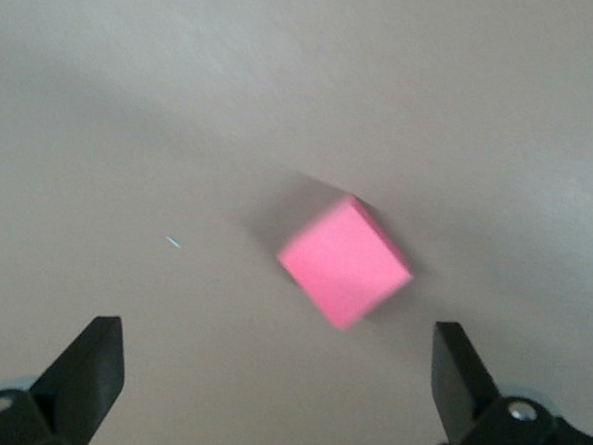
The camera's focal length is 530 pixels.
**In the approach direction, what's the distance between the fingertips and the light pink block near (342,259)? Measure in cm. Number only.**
17.4

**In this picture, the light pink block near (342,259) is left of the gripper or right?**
right

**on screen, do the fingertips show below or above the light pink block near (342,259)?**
below

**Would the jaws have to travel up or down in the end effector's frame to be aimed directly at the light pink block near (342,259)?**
down

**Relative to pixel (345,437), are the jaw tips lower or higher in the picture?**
higher

